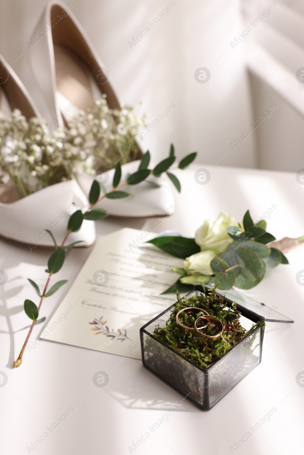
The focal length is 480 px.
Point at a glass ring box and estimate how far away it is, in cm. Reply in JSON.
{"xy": [195, 374], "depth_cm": 30.8}
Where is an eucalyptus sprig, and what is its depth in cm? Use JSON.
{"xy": [95, 216], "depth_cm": 43.1}
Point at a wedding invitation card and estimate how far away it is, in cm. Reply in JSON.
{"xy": [115, 295], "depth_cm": 40.6}
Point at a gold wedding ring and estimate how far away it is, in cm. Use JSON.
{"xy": [185, 327], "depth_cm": 32.4}
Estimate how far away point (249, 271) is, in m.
0.377
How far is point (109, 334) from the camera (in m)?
0.370
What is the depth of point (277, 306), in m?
0.387
